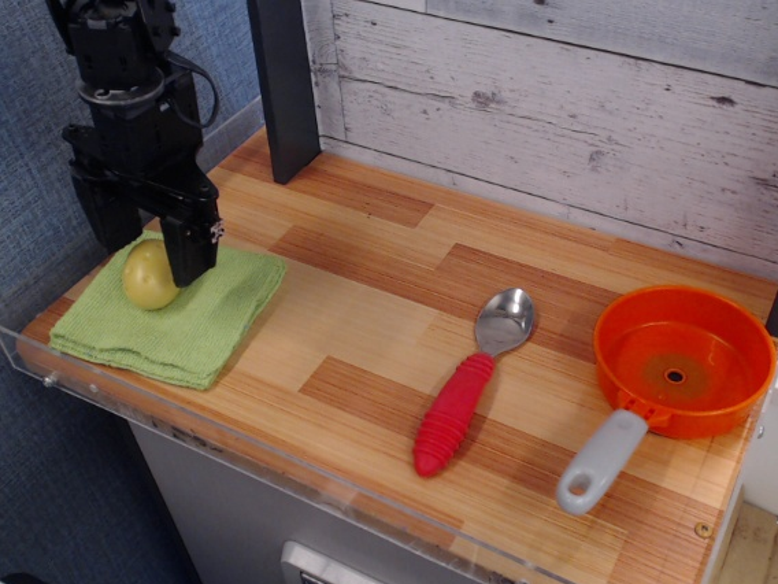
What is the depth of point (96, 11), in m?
0.371
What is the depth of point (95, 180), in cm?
44.4
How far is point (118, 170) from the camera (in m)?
0.420
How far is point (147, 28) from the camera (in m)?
0.373
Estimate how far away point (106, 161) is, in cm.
42.4
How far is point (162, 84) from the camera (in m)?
0.399
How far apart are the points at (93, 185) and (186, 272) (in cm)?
6.8
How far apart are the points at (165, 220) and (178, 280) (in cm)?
4.1
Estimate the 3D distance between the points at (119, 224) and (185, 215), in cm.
7.5
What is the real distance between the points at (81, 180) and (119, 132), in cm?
5.4
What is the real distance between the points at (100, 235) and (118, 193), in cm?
3.2
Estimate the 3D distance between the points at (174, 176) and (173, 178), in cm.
0.2
